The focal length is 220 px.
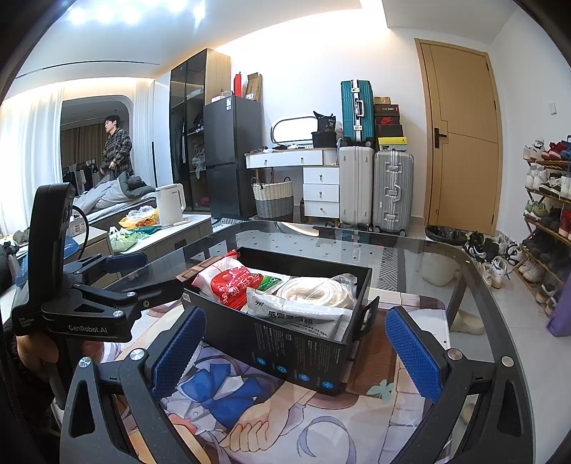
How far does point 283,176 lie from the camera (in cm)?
235.4

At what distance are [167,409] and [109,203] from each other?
2.056m

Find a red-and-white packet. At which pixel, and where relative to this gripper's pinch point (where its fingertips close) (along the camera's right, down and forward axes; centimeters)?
(232, 281), offset (-6.2, -0.3, 7.4)

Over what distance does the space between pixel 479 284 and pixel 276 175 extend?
2.383 meters

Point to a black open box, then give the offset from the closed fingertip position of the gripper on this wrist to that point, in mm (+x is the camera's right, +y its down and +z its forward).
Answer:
(303, 353), offset (4, 42, 20)

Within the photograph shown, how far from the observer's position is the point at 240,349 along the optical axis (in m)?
0.188

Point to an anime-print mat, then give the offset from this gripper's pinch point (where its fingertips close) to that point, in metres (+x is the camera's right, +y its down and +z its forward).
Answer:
(285, 421), offset (-0.010, 0.104, 0.006)

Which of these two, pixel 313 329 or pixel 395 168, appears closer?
pixel 313 329

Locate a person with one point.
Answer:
(116, 146)

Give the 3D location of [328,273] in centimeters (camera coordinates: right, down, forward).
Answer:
(3.7, 3.0, 24.8)

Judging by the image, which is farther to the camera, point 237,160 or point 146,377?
point 237,160

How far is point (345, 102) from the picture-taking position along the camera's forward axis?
5.128 ft

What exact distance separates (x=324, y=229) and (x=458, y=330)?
458 millimetres

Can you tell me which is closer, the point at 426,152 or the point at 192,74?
the point at 426,152

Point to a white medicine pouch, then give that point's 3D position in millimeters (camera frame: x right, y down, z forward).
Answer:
(296, 314), at (0, 49, 156)

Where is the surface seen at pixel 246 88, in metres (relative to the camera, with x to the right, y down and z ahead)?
(-0.622, -2.003, 2.180)

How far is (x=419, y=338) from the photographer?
73 mm

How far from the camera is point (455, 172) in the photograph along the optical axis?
1.714 meters

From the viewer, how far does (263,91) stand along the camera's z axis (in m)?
2.172

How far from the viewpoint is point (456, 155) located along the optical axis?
1640mm

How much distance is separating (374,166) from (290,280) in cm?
174.2

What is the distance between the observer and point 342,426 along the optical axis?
12.8 centimetres
